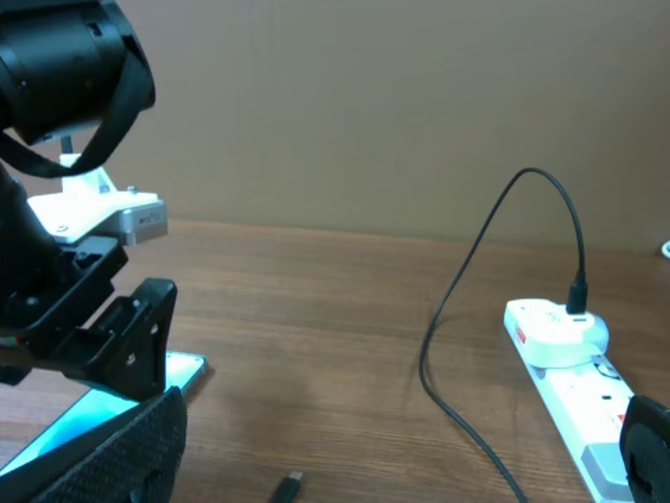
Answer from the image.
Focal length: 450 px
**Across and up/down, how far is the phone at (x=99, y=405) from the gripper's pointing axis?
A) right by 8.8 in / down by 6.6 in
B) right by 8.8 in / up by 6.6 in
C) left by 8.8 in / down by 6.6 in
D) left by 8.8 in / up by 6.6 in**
C

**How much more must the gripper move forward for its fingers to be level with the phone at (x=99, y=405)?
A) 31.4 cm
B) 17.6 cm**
B

